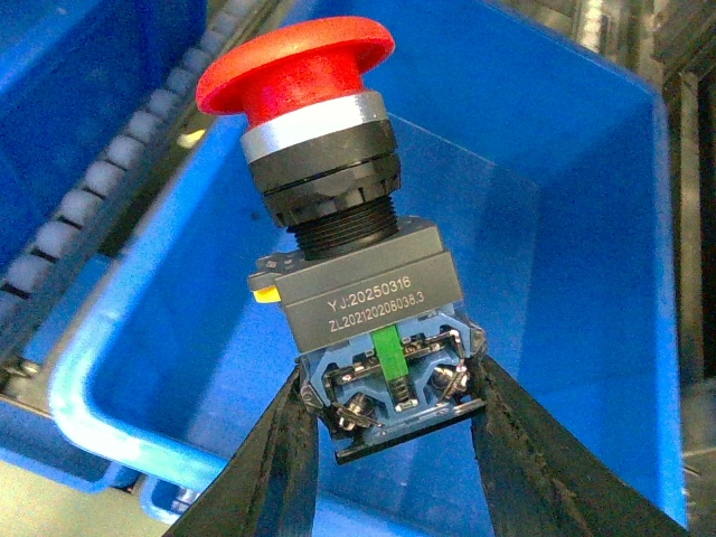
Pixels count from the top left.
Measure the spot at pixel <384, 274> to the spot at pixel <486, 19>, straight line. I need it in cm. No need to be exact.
42
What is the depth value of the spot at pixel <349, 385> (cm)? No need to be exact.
9
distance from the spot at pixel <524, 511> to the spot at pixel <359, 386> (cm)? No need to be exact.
4
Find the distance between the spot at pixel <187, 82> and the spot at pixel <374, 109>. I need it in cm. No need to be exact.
48
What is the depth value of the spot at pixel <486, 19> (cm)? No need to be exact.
41
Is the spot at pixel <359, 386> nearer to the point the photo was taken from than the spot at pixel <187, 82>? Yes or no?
Yes.
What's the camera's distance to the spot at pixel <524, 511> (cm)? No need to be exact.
7
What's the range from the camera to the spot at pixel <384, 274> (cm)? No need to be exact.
8
